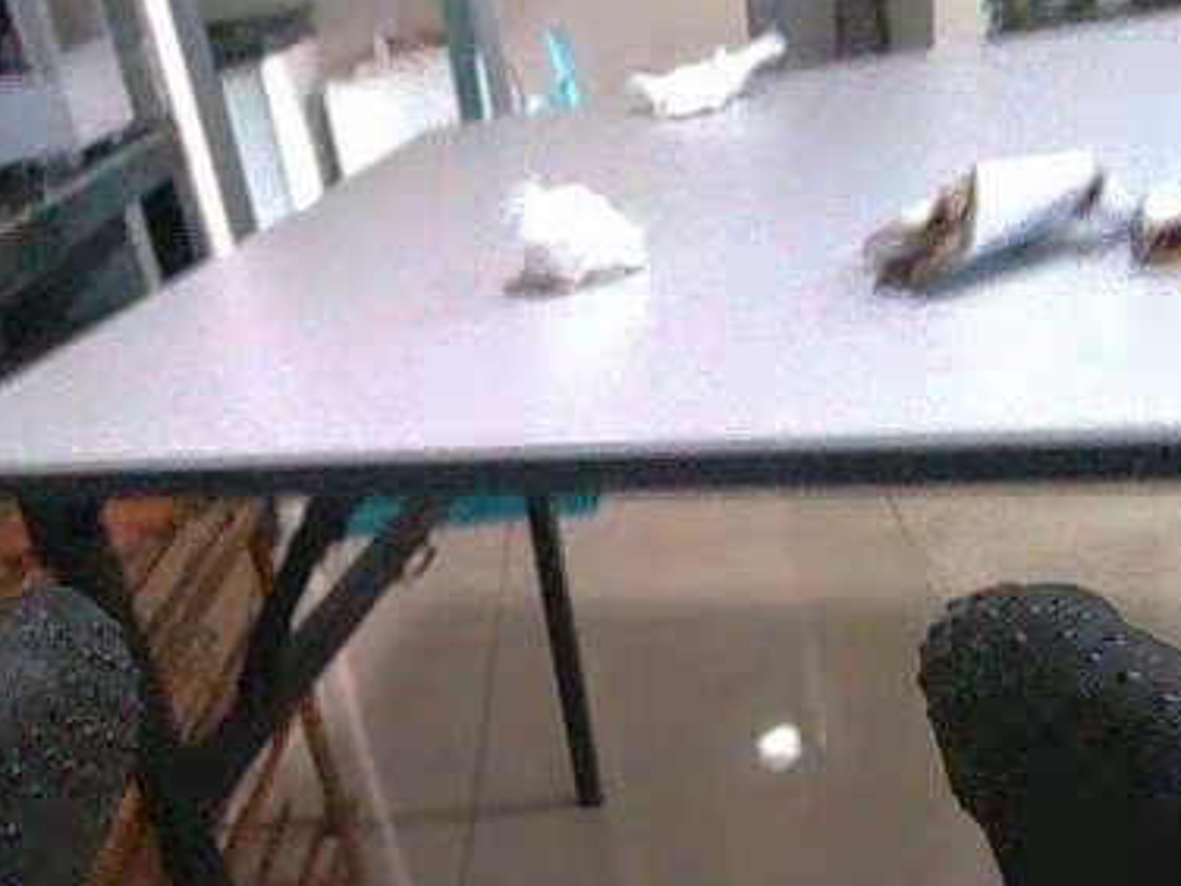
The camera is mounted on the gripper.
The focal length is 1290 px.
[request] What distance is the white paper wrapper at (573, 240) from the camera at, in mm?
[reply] 606
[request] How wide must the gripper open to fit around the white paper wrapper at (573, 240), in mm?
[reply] 59
